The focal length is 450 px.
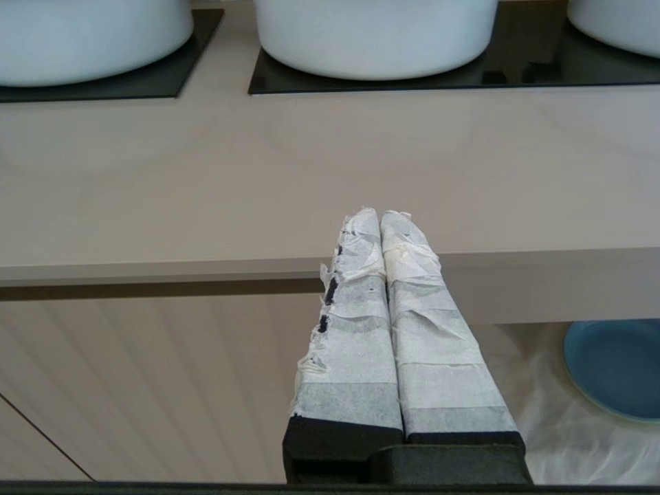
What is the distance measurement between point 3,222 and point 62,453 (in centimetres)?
33.2

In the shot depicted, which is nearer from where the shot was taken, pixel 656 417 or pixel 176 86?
pixel 176 86

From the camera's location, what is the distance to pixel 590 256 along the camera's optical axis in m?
0.328

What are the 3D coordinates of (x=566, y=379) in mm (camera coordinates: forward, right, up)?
(710, 383, -214)

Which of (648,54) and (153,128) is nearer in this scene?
(153,128)

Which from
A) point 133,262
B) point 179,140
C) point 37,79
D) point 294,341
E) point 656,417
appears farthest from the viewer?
point 656,417

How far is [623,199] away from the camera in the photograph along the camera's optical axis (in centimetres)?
36.5

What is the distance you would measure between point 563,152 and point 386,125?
175 millimetres

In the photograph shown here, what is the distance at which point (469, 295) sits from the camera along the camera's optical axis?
1.216 ft

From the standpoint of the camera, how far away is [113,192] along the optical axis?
0.397 m

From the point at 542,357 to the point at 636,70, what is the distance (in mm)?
451

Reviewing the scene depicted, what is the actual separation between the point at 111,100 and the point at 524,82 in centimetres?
49.2

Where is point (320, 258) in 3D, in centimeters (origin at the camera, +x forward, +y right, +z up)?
(32.5, -0.7, -0.8)

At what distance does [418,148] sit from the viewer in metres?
0.435

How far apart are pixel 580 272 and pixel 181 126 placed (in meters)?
0.408

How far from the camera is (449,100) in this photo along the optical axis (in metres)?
0.510

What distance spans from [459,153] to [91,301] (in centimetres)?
34.6

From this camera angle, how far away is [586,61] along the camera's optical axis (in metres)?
0.571

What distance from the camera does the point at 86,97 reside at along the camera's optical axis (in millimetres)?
533

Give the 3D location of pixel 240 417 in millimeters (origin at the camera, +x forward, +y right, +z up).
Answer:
(482, -97, -184)

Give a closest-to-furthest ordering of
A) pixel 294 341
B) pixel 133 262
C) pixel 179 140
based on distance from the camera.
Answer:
pixel 133 262, pixel 294 341, pixel 179 140

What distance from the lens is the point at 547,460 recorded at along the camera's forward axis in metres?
0.650

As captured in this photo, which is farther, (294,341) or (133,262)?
(294,341)
